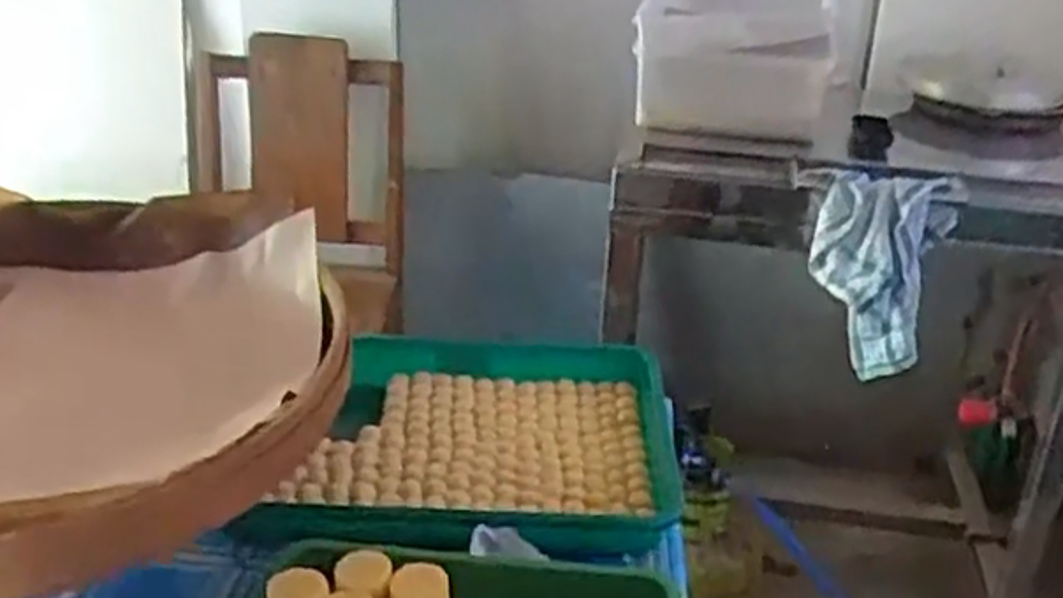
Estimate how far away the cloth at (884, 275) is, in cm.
142.7
